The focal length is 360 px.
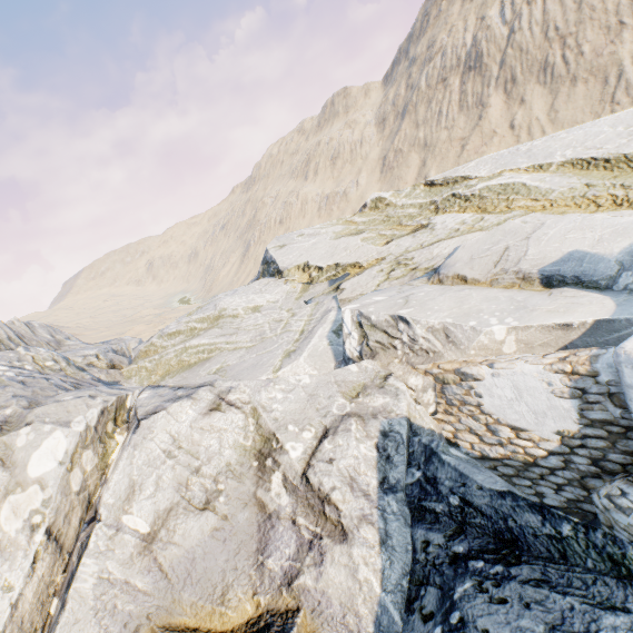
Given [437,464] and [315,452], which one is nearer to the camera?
[437,464]

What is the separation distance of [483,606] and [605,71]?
4928cm

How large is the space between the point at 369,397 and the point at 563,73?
50.1 m

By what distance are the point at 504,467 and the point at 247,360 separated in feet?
23.9

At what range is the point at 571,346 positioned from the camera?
6.68 m

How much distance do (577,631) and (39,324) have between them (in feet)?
96.5

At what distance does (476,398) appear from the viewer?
657cm

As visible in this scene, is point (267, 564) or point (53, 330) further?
point (53, 330)

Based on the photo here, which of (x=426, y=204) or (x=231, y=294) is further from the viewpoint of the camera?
(x=231, y=294)

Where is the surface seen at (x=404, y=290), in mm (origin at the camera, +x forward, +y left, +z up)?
(9044, -2197, 652)

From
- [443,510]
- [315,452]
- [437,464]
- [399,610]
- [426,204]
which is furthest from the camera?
[426,204]

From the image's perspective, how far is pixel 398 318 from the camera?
23.6 feet

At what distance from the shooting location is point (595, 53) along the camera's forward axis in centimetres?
3722

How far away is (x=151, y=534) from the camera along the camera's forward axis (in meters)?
5.42

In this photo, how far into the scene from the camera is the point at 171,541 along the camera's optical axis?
540 cm

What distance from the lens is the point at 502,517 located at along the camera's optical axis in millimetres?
4584

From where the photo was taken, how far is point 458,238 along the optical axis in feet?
39.9

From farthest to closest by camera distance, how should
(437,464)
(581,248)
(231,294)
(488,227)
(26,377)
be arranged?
(231,294) > (488,227) > (26,377) > (581,248) > (437,464)

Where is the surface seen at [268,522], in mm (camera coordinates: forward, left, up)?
(5557, 753, -3206)

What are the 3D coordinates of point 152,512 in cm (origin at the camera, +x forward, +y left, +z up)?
(557, 260, -310)

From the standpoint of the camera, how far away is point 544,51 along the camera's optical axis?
139 ft

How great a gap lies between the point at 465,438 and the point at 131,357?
18557mm

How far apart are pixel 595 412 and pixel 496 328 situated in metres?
1.87
